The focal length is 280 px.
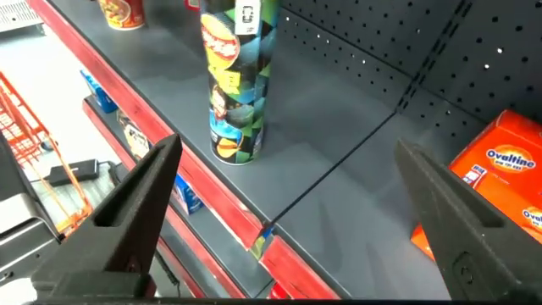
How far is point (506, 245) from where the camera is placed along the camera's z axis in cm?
6.9

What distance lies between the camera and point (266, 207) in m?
0.309

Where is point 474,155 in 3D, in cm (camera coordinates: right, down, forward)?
(24.6, 0.5, 32.9)

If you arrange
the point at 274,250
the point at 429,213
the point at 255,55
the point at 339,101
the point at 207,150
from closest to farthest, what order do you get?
the point at 429,213
the point at 255,55
the point at 274,250
the point at 207,150
the point at 339,101

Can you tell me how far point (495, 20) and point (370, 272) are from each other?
31.3 cm

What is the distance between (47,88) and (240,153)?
1757 millimetres

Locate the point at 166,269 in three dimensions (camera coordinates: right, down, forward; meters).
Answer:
(-0.378, 0.435, 1.016)

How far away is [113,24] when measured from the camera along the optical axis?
50.9 centimetres

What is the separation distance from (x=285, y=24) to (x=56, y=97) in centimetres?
157.2

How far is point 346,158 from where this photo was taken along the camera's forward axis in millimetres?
368

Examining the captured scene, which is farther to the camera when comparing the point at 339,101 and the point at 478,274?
the point at 339,101

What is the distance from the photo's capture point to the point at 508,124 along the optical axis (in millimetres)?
304

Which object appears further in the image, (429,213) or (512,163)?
(512,163)

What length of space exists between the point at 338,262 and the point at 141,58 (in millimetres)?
437

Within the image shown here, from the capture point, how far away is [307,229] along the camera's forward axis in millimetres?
296

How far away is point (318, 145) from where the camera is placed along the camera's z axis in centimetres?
37.9

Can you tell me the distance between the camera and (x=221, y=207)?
0.326m

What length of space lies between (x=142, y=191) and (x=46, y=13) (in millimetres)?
685

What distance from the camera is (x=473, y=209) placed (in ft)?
0.271

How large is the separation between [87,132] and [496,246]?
1676 millimetres

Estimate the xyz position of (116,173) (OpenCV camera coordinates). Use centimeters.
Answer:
(-69.3, 9.9, 125.6)

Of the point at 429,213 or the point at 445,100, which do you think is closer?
the point at 429,213

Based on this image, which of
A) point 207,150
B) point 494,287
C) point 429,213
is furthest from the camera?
point 207,150
